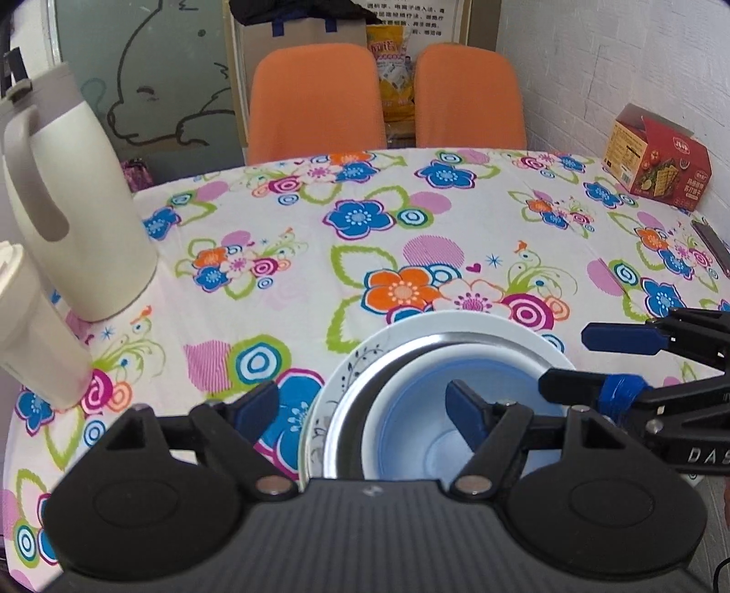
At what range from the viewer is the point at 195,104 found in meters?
1.087

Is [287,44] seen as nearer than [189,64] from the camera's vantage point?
Yes

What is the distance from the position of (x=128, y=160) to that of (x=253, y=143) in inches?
33.28

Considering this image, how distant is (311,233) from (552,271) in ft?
0.860

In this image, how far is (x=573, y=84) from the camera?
0.754 m

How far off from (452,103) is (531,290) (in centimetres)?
77.5

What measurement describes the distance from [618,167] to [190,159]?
155.6 cm

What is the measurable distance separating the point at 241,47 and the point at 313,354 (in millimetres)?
1117

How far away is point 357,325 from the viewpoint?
0.277 meters

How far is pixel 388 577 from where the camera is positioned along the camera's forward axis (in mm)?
38

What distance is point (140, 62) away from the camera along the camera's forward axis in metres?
0.851

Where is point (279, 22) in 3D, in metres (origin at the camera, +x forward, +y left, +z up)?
(0.770, 0.310, 0.891)

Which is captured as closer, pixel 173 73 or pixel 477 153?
pixel 477 153

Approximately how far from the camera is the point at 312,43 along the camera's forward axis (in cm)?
85.2

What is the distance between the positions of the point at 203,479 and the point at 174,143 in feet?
5.223

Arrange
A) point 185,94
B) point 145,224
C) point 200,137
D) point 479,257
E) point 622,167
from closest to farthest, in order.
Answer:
point 479,257, point 145,224, point 622,167, point 185,94, point 200,137

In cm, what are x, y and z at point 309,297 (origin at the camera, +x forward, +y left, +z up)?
(29.6, 5.9, 0.5)

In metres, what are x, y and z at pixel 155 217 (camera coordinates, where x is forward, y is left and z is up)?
(0.386, 0.305, 0.117)

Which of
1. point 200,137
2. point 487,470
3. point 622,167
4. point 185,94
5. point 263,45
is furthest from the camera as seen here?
point 200,137

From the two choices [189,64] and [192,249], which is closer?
[192,249]

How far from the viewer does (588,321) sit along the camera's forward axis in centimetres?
28.3

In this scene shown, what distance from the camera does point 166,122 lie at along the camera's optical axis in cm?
109.6

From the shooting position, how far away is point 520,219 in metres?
0.389
